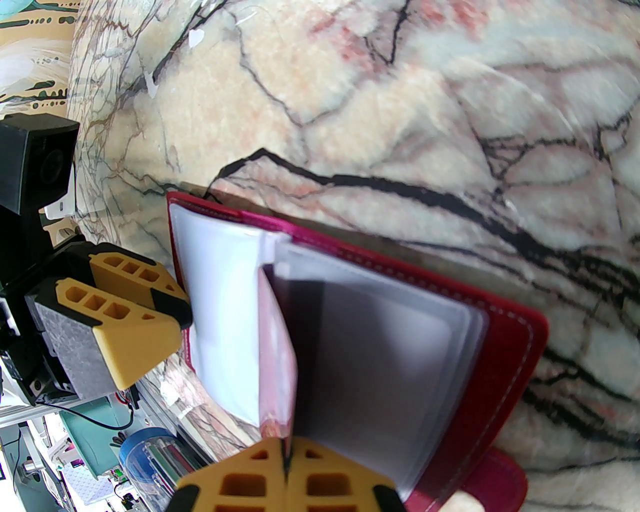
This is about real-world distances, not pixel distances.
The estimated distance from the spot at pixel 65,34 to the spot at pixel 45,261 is 691 mm.
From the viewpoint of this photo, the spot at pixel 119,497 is 2531 mm away.
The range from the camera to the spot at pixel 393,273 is 79 mm.
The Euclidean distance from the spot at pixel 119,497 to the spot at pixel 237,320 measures 3973 mm.
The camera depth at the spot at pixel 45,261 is 147 mm.
